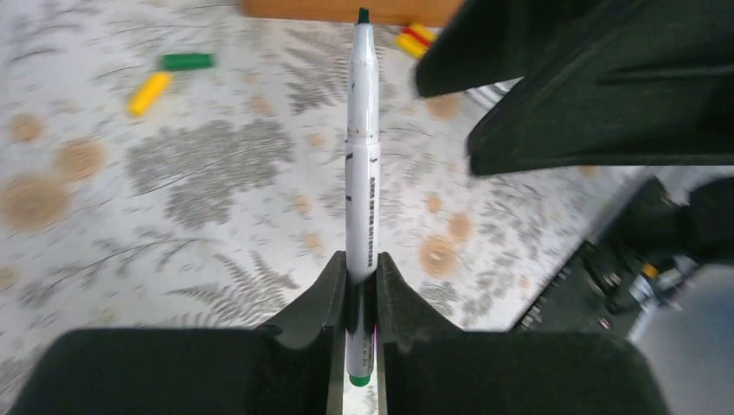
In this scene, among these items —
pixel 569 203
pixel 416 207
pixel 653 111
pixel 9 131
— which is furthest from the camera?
pixel 569 203

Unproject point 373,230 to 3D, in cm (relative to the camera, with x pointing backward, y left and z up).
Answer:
(-11.2, -0.1, -0.6)

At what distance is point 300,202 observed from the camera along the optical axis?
329 mm

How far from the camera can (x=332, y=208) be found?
1.113 feet

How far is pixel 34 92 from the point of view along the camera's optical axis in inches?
10.63

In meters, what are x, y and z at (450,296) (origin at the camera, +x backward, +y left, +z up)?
(-0.367, -0.081, -0.085)

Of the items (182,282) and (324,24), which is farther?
(324,24)

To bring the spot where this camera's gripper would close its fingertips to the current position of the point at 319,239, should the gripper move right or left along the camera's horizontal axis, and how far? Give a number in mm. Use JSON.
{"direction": "left", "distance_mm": 40}

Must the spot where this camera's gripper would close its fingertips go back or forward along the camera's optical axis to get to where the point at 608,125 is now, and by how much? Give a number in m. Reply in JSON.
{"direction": "back", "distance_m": 0.054}

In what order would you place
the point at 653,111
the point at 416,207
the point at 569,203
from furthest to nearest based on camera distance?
the point at 569,203, the point at 416,207, the point at 653,111

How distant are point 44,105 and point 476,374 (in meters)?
0.356

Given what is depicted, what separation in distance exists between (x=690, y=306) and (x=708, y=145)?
1.824 ft

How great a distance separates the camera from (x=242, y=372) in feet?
0.105

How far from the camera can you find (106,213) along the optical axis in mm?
272

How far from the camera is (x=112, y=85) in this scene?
290mm

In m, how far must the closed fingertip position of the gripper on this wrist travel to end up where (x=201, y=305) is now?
0.192

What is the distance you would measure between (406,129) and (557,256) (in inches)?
9.12

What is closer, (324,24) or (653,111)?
(653,111)

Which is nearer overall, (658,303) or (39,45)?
(39,45)

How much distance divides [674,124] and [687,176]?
2.021 ft

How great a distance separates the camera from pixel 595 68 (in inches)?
3.31

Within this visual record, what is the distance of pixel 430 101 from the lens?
40.5cm

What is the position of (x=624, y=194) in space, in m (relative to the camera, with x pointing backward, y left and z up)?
(-0.496, -0.344, 0.022)

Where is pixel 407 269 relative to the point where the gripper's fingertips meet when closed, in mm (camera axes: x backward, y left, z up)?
(-206, -39, -36)

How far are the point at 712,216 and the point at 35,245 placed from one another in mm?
590

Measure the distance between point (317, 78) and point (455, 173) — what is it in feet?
0.565

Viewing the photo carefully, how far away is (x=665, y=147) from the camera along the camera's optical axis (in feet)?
0.317
